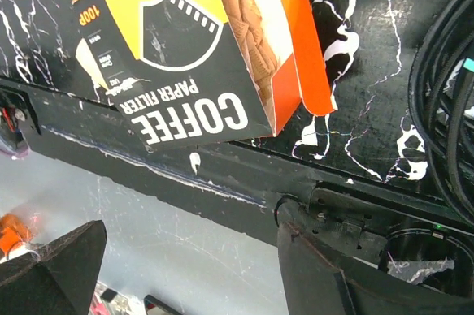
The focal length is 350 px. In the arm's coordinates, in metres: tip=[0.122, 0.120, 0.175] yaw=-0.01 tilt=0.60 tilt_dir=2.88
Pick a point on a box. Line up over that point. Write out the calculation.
Box: pixel (200, 56)
Where the gripper would land: (320, 82)
Offset right in the image ≈ -0.066 m
Offset up in the image ≈ 0.022 m
Image right, in the arm's axes = (cos(yaw), sin(yaw)) = (cos(-0.01), sin(-0.01)) = (1.000, -0.010)
Image up, in the arm's axes = (-sin(yaw), cos(yaw)) = (0.010, 1.000)
Move = offset right × image right + offset up × image up = -0.066 × (1.000, -0.010) + 0.022 × (0.010, 1.000) = (-0.066, 0.023) m
New position = tip + move = (0.122, 0.120) + (-0.066, 0.023) = (0.056, 0.143) m
Distance to move = √((-0.066)² + 0.023²) = 0.070 m
Lined up already (within 0.02 m)? 0.070 ≥ 0.02, so no
